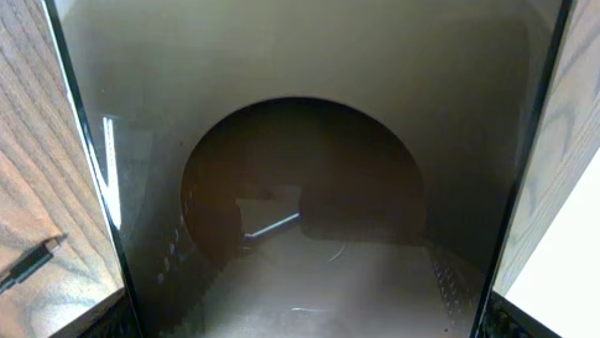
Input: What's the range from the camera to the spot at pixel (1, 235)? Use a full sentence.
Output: From the lens, the spot at pixel (1, 235) is about 23.9 centimetres away.
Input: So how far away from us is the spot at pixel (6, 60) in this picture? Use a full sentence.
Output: The depth of the spot at pixel (6, 60) is 17.5 centimetres.
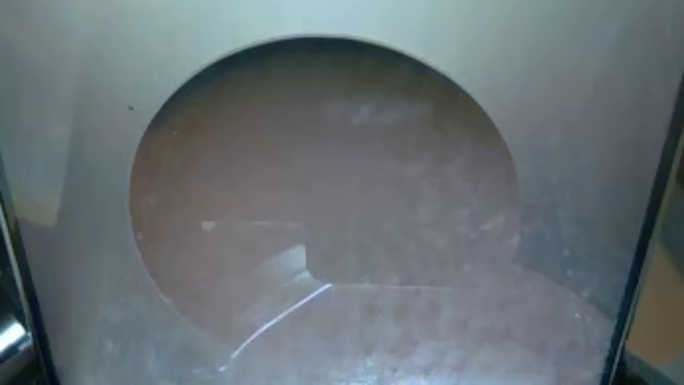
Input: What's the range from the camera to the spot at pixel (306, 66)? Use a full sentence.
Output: From the lens, the spot at pixel (306, 66) is about 7.0 centimetres away.
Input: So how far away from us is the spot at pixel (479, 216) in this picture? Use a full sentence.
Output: The depth of the spot at pixel (479, 216) is 7.8 centimetres.
